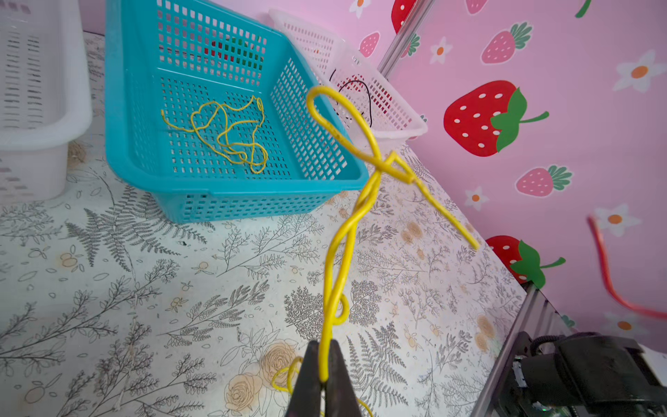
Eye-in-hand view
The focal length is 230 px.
The range from the camera to the spot at column 188, row 228 is 27.0cm.
The range from the camera to the spot at column 132, row 162 is 17.3cm.
The range from the camera to the spot at column 486, row 117 is 61.0cm.
The range from the camera to the spot at column 266, row 201 is 27.3cm.
